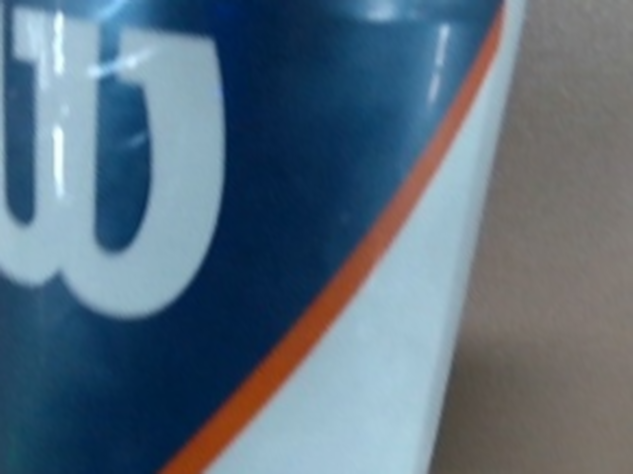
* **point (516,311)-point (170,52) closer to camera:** Point (170,52)
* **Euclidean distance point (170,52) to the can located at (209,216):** 0.02 m
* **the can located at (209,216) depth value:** 0.09 m
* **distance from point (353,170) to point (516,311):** 0.08 m
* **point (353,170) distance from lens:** 0.09 m
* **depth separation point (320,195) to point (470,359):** 0.08 m
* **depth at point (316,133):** 0.09 m
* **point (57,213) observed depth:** 0.09 m
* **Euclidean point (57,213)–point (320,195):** 0.03 m
